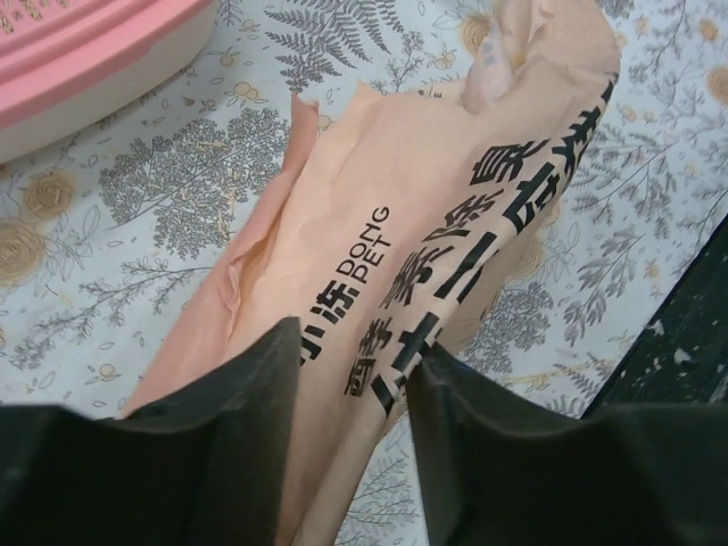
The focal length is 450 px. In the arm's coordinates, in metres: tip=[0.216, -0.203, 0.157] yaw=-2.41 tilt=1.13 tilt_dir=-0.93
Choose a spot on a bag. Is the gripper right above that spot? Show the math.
Bag: at (395, 218)
Spot straight below the gripper: (351, 331)
Error right in the picture ≈ 0.014 m
Error up in the picture ≈ 0.038 m
Picture right, in the arm's axes = (cos(yaw), sin(yaw)) = (cos(-2.41), sin(-2.41)) = (-0.744, -0.668)
Picture up, in the arm's axes = (-sin(yaw), cos(yaw)) = (0.668, -0.744)
Move = error right × picture right + error up × picture up = 0.014 × (-0.744, -0.668) + 0.038 × (0.668, -0.744) = (0.015, -0.038) m
Goal = tip + move = (0.216, -0.203) + (0.015, -0.038) = (0.231, -0.241) m
Length of the move = √(0.015² + (-0.038)²) = 0.041 m
Lined up (within 0.02 m)? 0.041 ≥ 0.02, so no
